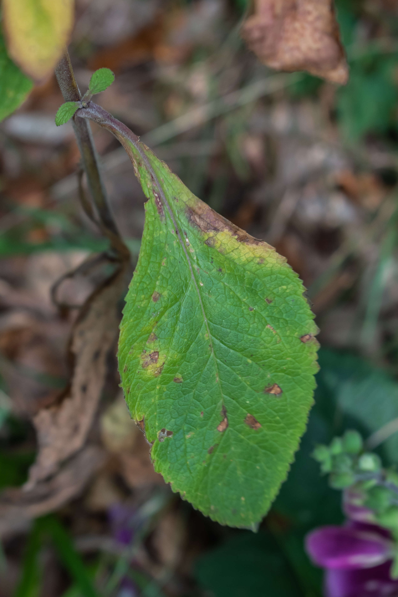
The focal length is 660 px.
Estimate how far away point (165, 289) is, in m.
0.147
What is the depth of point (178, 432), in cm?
15.0
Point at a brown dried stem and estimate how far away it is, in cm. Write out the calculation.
Location: (89, 156)
Edges: (61, 59), (123, 256)
Span in pixels = sqrt((123 - 61)^2 + (256 - 59)^2) = 207 px
Physical span ≈ 5.0 cm
Depth = focal length * physical span / span in pixels = 660 * 5.0 / 207 = 15.9 cm
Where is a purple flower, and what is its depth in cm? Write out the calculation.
Location: (348, 547)
Edges: (305, 546), (392, 547)
Span in pixels = sqrt((392 - 305)^2 + (547 - 546)^2) = 87 px
Physical span ≈ 3.0 cm
Depth = focal length * physical span / span in pixels = 660 * 3.0 / 87 = 22.8 cm
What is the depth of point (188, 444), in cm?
15.1
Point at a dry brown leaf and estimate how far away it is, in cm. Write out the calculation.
Location: (84, 382)
Edges: (28, 489), (121, 267)
Span in pixels = sqrt((121 - 28)^2 + (489 - 267)^2) = 241 px
Physical span ≈ 7.5 cm
Depth = focal length * physical span / span in pixels = 660 * 7.5 / 241 = 20.5 cm
